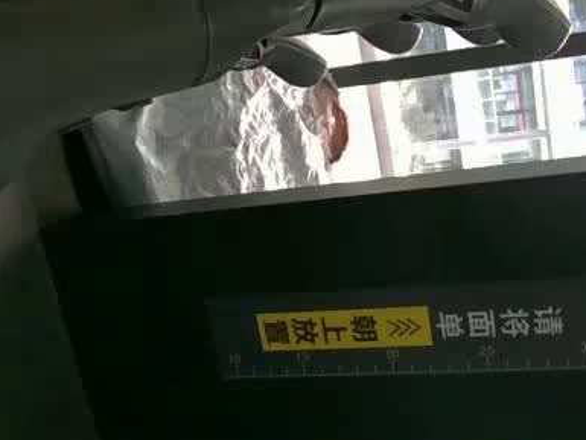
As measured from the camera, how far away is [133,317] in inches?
13.94

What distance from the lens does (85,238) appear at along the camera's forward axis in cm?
35.3

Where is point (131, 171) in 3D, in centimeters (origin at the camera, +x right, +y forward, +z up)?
(-8.5, 37.3, 2.7)

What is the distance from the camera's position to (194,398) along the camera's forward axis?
353 millimetres

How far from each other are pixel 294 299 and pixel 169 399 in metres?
0.10

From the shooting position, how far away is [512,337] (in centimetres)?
27.7

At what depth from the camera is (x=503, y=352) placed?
0.28m

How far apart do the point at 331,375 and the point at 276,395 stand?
1.28 inches

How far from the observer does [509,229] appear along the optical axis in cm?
26.7

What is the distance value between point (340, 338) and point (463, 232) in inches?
3.13

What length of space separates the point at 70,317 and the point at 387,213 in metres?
0.18

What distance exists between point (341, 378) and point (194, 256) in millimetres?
93

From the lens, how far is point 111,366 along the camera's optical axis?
36.7cm

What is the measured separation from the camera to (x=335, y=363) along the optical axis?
31.5 cm

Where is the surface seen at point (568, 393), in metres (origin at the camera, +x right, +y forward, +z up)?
(0.120, 0.273, -0.076)

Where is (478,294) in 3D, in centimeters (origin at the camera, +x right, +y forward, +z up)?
(8.1, 27.9, -3.3)

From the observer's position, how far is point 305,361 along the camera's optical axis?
321 mm

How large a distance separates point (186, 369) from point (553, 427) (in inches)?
7.21
